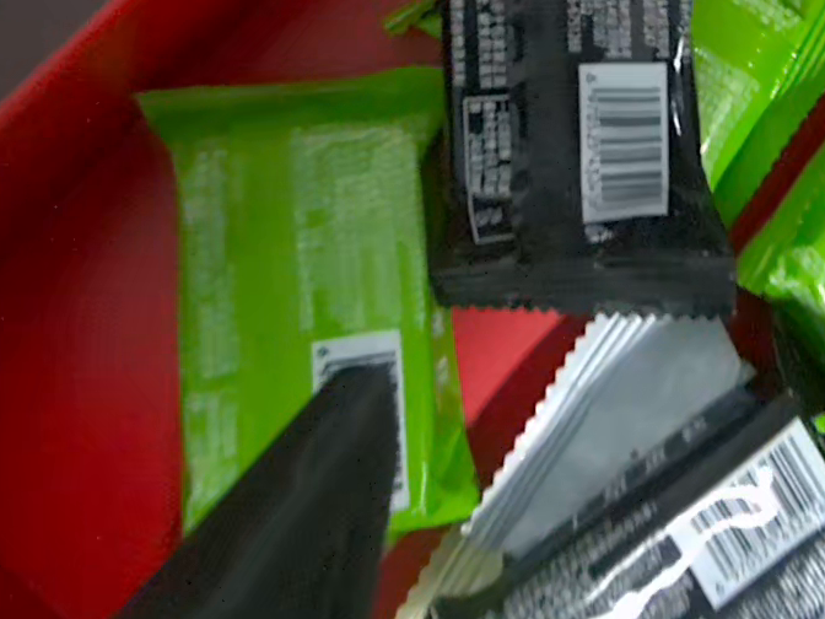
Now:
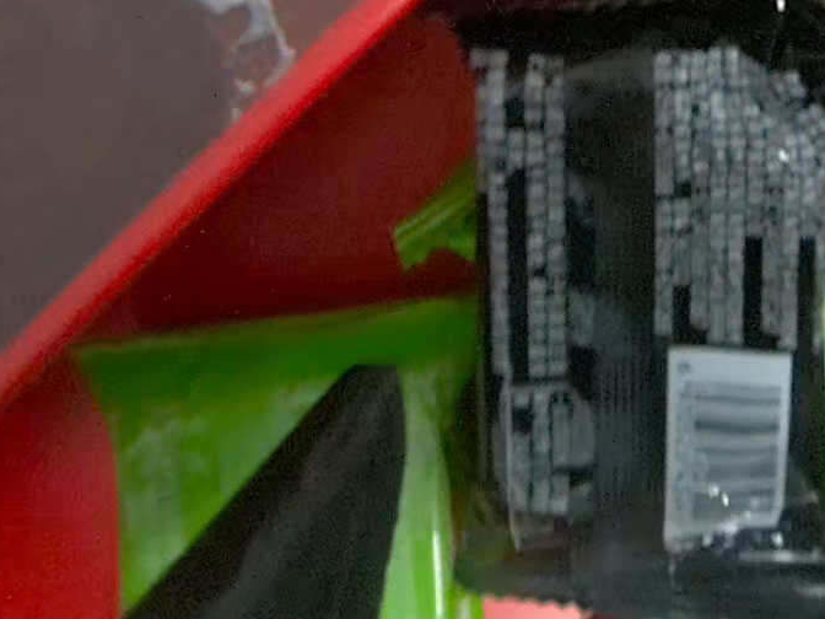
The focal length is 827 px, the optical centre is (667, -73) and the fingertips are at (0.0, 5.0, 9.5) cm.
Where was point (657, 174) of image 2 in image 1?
out of view
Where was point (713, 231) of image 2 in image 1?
out of view
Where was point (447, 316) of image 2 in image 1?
[424, 77]
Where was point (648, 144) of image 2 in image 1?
out of view
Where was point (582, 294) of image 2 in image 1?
[516, 27]
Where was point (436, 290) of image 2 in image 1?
[416, 58]
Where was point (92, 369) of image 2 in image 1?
[154, 115]
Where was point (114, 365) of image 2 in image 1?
[172, 115]
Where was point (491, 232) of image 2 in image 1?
out of view
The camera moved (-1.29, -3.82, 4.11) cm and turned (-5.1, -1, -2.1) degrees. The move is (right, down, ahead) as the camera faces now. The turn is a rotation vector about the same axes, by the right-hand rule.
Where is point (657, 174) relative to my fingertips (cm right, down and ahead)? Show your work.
In image 1: out of view, so can't triangulate
Depth ≈ 9.4 cm
Right of the camera ≈ -0.1 cm
Down from the camera ≈ 2.6 cm
Offset = (right, down, depth) - fingertips = (-0.1, 2.6, 9.4) - (0.0, 5.0, 9.5) = (-0.1, -2.4, -0.1) cm
Between the fingers? no
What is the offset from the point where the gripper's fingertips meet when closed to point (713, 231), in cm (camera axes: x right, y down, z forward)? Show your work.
In image 1: out of view, so can't triangulate
Depth ≈ 9.6 cm
Right of the camera ≈ 0.5 cm
Down from the camera ≈ 3.3 cm
Offset = (right, down, depth) - fingertips = (0.5, 3.3, 9.6) - (0.0, 5.0, 9.5) = (0.5, -1.7, 0.1) cm
Between the fingers? maybe
